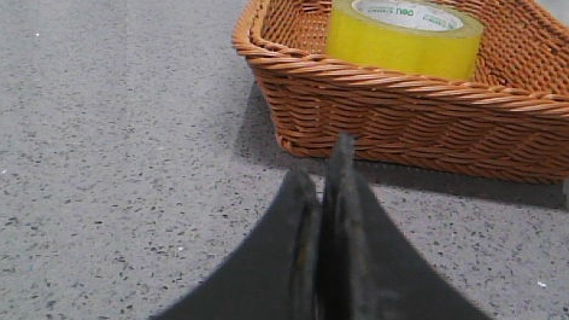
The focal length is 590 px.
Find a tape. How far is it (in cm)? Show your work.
Location: (392, 33)
Edges: (329, 21), (477, 47)
Size in pixels = sqrt((477 - 329)^2 + (47 - 21)^2) = 150 px
True size: about 10.5 cm
Depth = focal length * true size / size in pixels = 590 * 10.5 / 150 = 41.3 cm
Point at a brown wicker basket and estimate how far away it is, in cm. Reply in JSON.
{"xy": [547, 105], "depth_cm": 29.5}
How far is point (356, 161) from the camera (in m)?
0.34
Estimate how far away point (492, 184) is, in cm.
34.4
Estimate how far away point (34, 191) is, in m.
0.27
